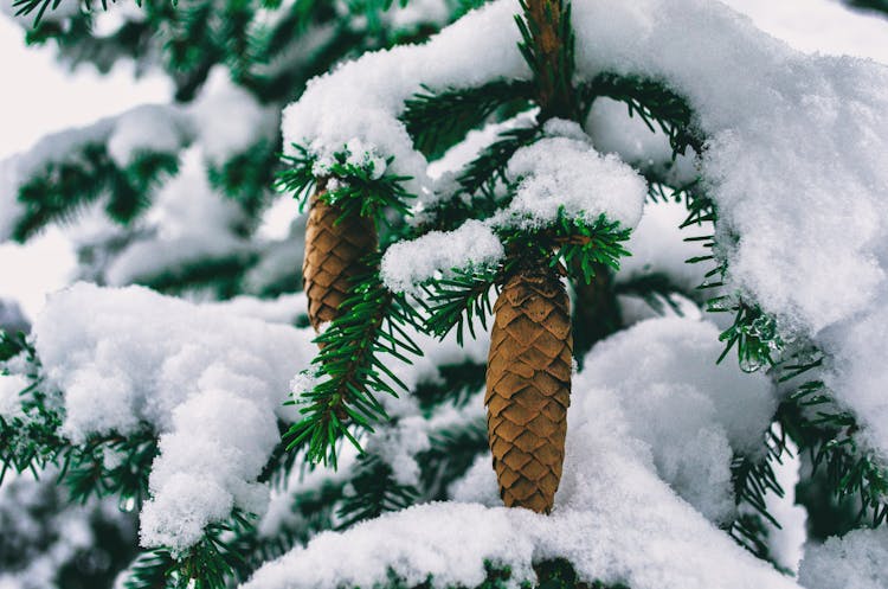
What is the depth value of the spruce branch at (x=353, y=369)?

41.7 cm.

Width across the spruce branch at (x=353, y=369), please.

4.9 cm.

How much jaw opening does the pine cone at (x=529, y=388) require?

4.1 cm.

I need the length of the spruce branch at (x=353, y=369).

11.4 cm.

